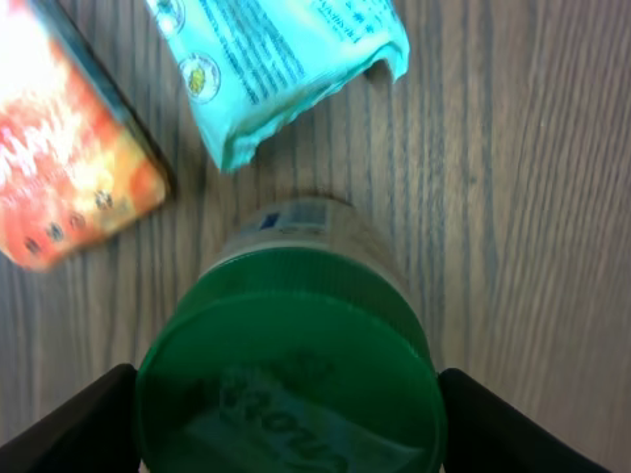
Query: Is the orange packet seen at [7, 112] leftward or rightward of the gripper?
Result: I'd say left.
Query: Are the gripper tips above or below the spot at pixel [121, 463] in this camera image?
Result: The gripper tips appear above the spot at pixel [121, 463] in the camera image.
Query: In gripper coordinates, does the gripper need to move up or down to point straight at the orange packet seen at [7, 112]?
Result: It's up in the gripper's frame.
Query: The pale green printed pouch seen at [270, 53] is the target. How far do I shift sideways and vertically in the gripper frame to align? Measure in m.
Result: Shift 0.009m left and 0.068m up.
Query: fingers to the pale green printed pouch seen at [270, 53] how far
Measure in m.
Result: Looks like 0.091m.
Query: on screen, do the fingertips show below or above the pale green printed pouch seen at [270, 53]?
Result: In the photo, the fingertips are below the pale green printed pouch seen at [270, 53].
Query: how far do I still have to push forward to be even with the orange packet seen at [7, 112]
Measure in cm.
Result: Approximately 5.4cm.
